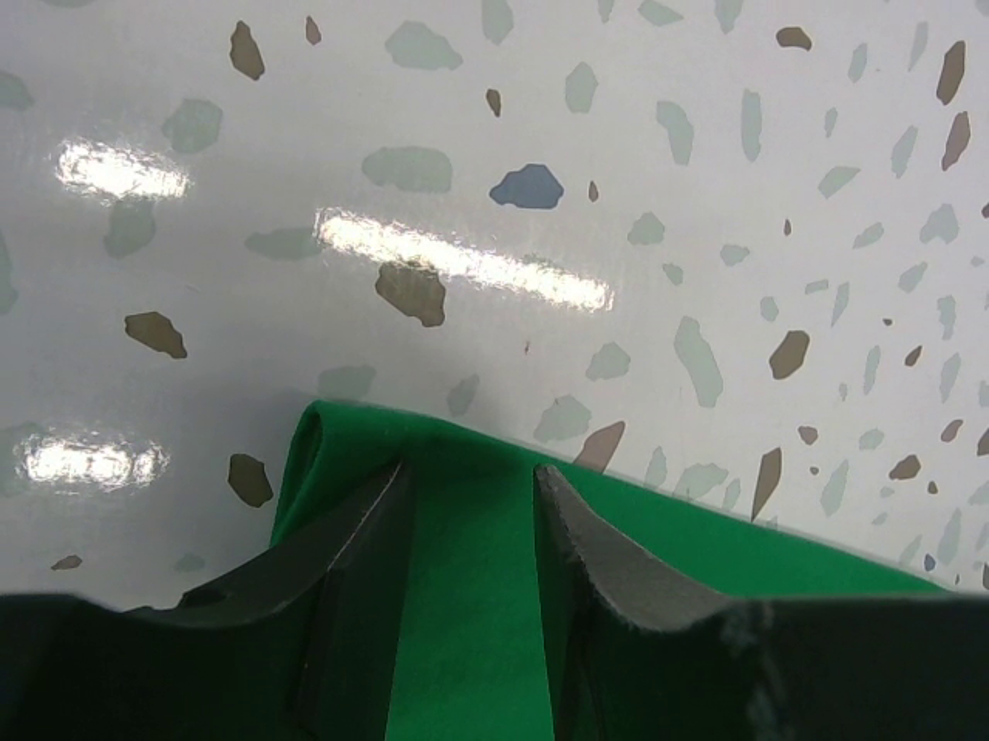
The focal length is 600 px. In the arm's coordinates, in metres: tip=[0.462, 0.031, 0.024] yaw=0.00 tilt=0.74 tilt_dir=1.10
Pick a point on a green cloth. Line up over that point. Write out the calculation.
Green cloth: at (469, 664)
Spot straight below the gripper: (459, 463)
Error right in the picture ≈ 0.004 m
Error up in the picture ≈ -0.064 m
Picture right, in the arm's axes = (cos(yaw), sin(yaw)) = (cos(0.00), sin(0.00)) = (1.000, 0.000)
Picture up, in the arm's axes = (-sin(yaw), cos(yaw)) = (0.000, 1.000)
Move = error right * picture right + error up * picture up = 0.004 * (1.000, 0.000) + (-0.064) * (0.000, 1.000) = (0.004, -0.064) m
Target = tip + move = (0.462, 0.031) + (0.004, -0.064) = (0.466, -0.033) m
Distance to move = sqrt(0.004^2 + (-0.064)^2) = 0.064 m
Lined up to begin with (within 0.02 m)? 0.064 >= 0.02, so no
